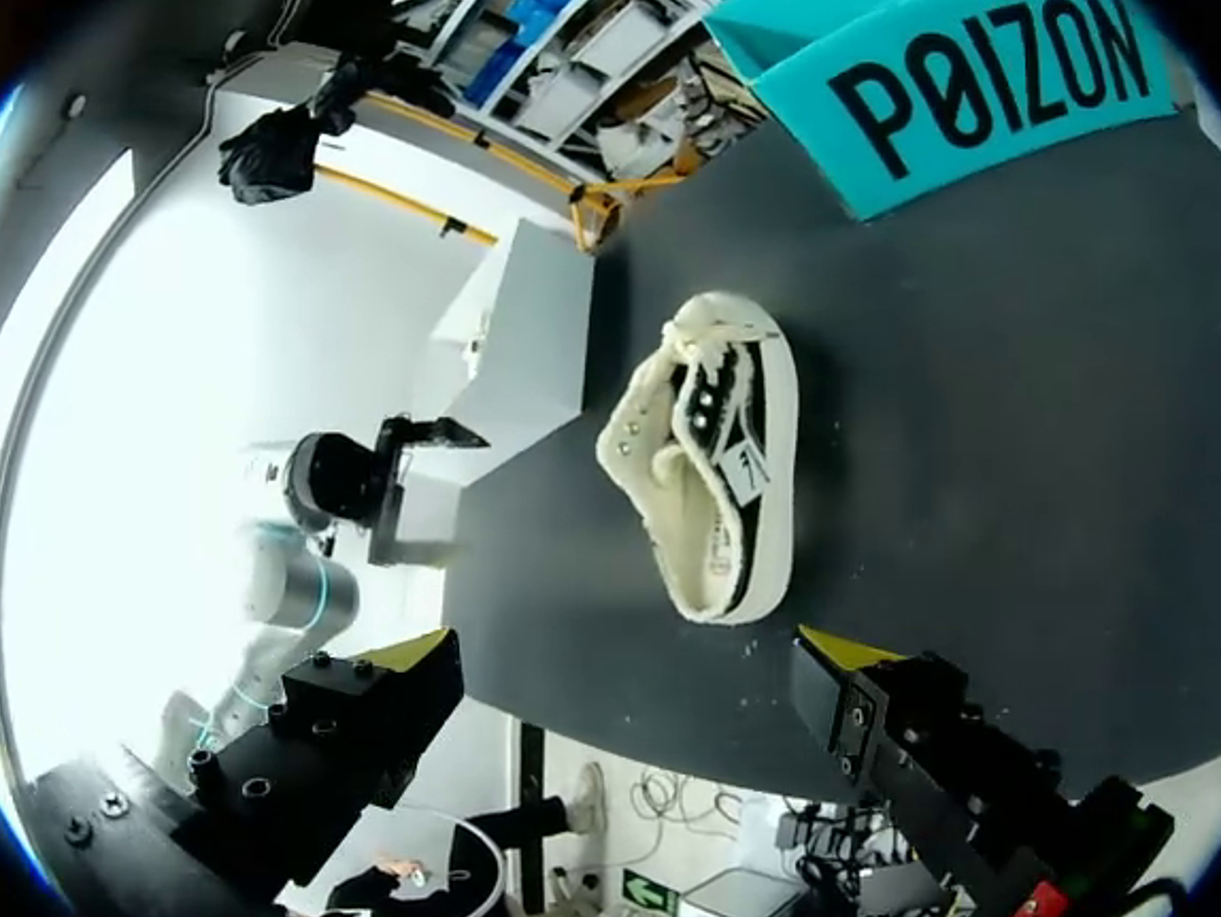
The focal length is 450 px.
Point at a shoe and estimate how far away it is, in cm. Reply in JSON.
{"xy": [711, 454], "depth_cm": 26.1}
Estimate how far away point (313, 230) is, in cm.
135.5
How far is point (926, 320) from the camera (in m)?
0.239
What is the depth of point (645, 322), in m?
0.489
